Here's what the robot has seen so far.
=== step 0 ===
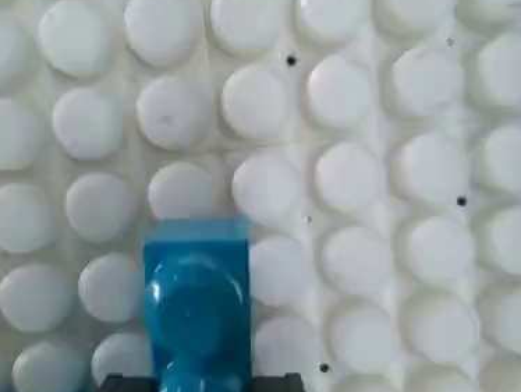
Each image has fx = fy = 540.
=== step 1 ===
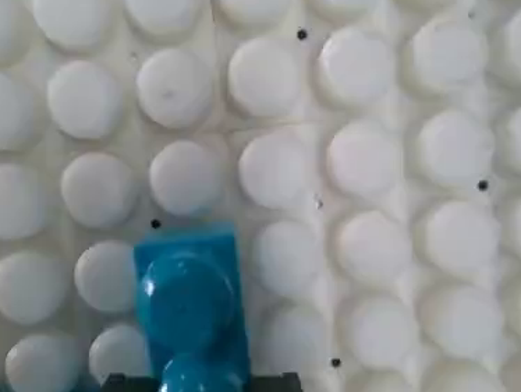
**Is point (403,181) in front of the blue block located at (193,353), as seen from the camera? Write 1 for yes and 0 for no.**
0

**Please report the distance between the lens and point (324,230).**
Estimated at 200 millimeters.

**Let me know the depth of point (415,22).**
Point (415,22) sits about 195 millimeters away.

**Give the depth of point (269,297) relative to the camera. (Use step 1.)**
197 millimeters or so.

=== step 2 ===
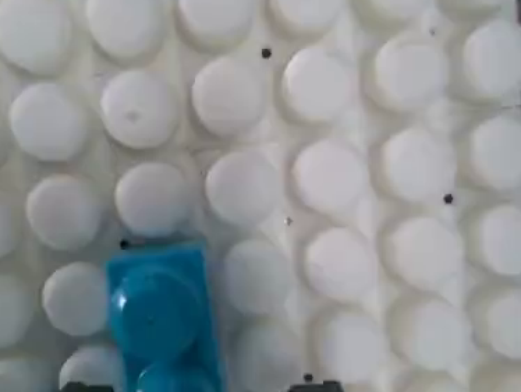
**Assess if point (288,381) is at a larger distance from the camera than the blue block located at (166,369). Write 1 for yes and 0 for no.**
1

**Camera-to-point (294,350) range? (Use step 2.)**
Somewhere near 195 millimeters.

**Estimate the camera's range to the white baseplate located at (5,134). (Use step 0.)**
It's roughly 197 millimeters from the lens.

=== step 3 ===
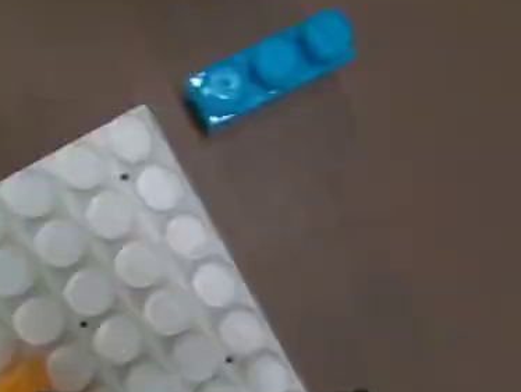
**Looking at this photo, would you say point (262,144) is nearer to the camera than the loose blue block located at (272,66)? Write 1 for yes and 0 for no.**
0

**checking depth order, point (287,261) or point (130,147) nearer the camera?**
That would be point (130,147).

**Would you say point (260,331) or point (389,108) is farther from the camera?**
I think point (389,108).

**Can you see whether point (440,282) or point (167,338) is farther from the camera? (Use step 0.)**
Point (440,282) is the more distant one.

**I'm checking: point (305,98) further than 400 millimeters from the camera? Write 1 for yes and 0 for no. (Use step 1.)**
0

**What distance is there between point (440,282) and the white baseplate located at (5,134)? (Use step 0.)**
~174 millimeters

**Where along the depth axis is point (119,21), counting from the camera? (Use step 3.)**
That's 330 millimeters.

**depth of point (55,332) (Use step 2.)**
Estimated at 192 millimeters.

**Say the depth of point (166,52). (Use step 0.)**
Roughly 199 millimeters.

